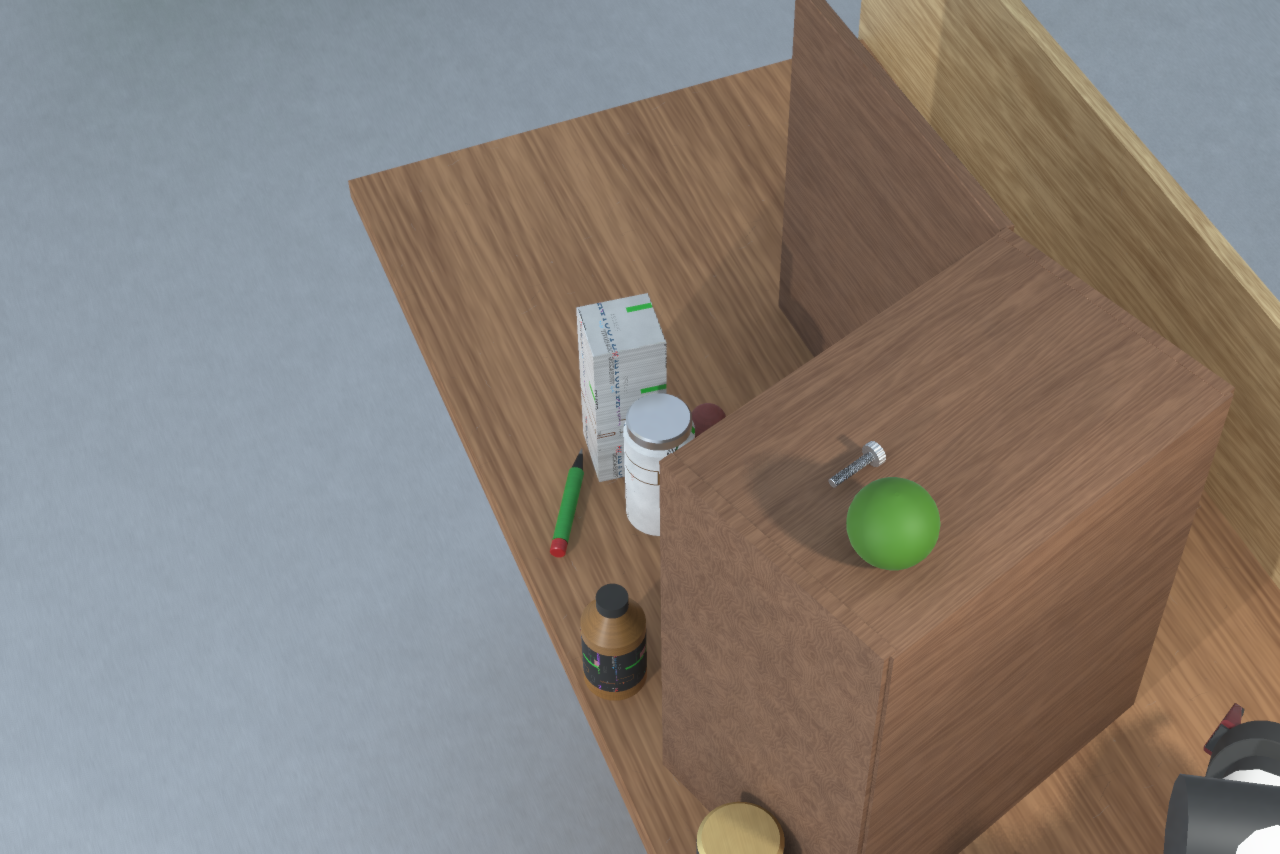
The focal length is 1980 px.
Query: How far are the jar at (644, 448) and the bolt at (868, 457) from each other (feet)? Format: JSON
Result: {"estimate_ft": 1.5}
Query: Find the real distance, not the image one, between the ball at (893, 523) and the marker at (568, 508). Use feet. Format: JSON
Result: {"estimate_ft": 2.2}
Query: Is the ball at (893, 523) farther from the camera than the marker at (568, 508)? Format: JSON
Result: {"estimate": false}
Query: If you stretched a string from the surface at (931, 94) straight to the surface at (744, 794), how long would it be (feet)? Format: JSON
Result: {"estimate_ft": 3.3}
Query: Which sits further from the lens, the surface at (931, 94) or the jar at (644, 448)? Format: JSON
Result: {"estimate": "surface at (931, 94)"}
